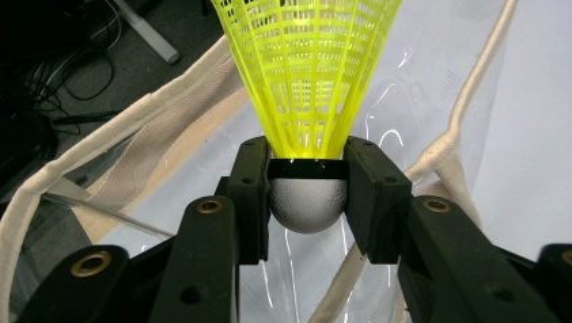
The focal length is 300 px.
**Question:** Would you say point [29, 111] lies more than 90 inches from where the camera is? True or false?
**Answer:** False

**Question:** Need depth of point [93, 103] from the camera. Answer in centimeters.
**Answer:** 136 centimeters or so.

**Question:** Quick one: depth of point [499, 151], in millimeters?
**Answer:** Roughly 300 millimeters from the viewpoint.

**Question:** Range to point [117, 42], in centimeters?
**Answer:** Depth: 147 centimeters.

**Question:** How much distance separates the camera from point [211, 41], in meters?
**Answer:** Point [211, 41] sits about 1.34 meters away.

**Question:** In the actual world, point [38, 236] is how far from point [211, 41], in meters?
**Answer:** Around 1.14 meters.

